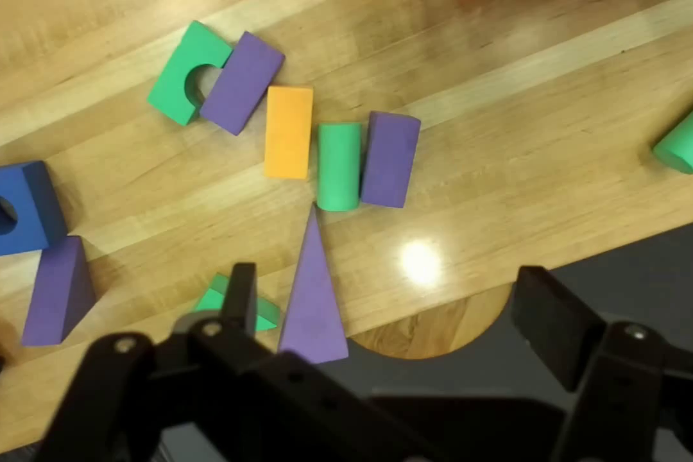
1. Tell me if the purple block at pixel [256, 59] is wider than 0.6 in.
Yes.
